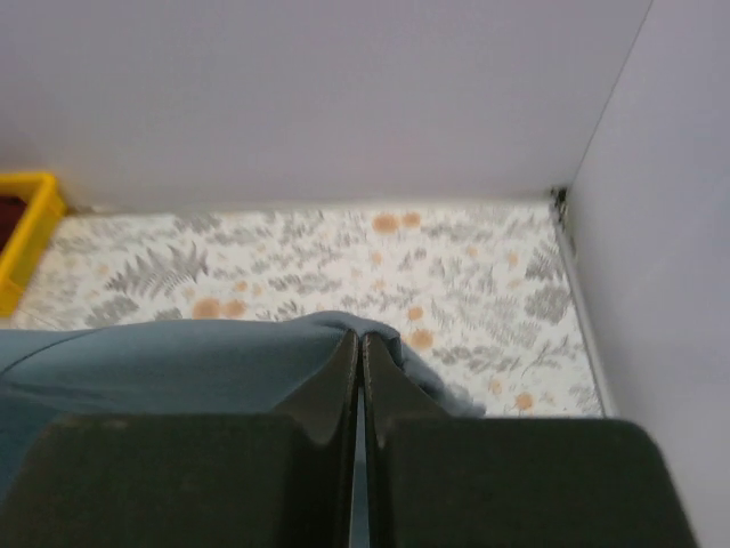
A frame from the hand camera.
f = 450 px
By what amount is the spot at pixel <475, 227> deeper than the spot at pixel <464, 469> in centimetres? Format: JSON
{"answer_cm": 64.5}

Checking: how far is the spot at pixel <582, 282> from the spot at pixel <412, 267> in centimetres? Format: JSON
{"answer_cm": 25.2}

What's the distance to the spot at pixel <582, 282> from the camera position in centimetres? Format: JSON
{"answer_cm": 65.4}

